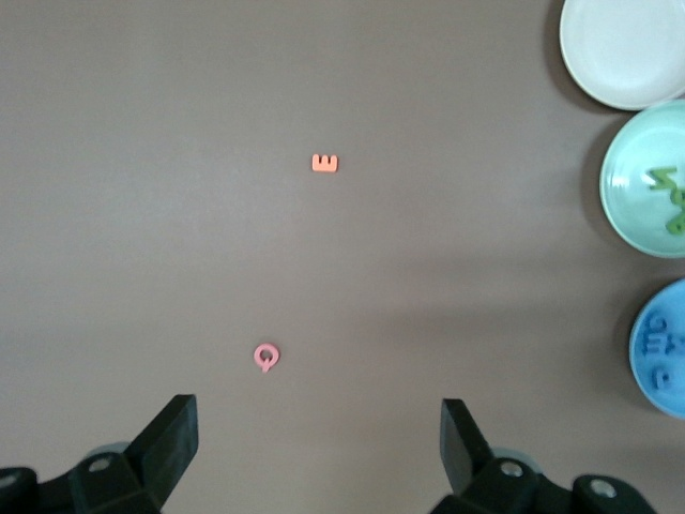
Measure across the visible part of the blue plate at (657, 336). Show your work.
Physical size ≈ 15.6 cm
Edges: (657, 293), (657, 407)
Apparent size = 407 − 293 = 114 px
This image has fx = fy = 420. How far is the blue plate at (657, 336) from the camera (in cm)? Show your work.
Depth = focal length × physical size ÷ apparent size = 420 × 15.6 ÷ 114 = 57.5 cm
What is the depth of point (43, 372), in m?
0.571
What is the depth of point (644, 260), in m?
0.566
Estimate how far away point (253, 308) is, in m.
0.566
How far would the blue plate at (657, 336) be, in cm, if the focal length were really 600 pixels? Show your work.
Depth = focal length × physical size ÷ apparent size = 600 × 15.6 ÷ 114 = 82.1 cm
